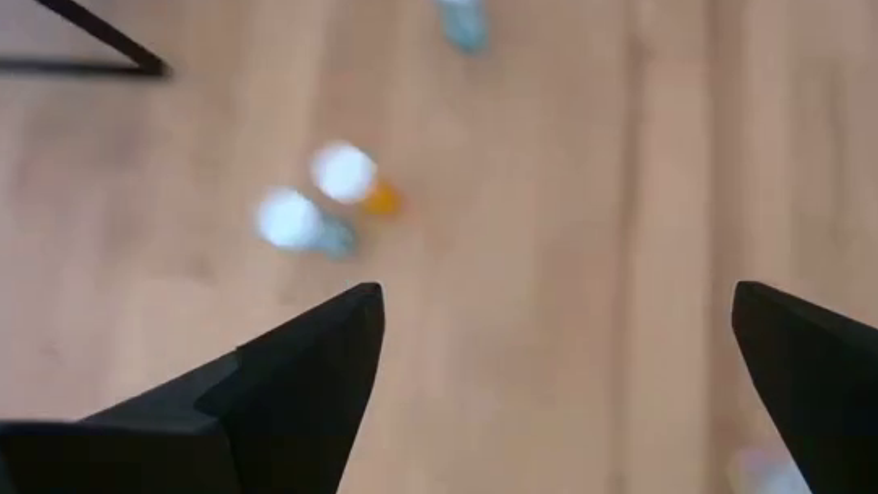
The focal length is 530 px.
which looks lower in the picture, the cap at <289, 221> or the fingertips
the fingertips
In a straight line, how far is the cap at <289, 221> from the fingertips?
17.4 cm
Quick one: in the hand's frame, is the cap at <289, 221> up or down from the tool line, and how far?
3.1 cm down
